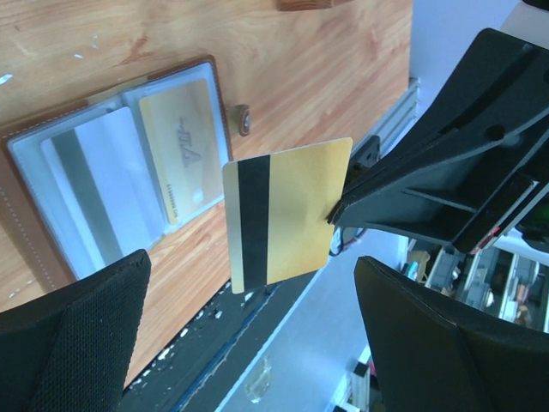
Operator: Can you estimate how long the gold card near (177, 115) is (mm)? No need to be exact.
Robot: Around 84 millimeters.
Operator: The card holder near (99, 171) or the gold card near (177, 115): which one is farther away from the camera?
Robot: The gold card.
